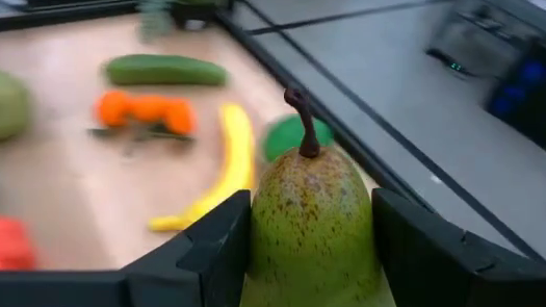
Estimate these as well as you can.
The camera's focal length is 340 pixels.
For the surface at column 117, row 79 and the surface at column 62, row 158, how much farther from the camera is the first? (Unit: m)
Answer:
0.08
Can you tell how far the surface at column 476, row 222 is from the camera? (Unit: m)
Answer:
1.51
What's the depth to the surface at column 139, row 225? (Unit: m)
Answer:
0.33
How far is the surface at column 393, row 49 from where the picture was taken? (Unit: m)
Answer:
2.43
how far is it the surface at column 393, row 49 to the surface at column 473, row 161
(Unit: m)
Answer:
1.05
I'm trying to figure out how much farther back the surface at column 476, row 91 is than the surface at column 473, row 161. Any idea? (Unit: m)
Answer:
0.48
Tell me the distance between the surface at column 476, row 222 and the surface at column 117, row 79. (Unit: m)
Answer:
1.61
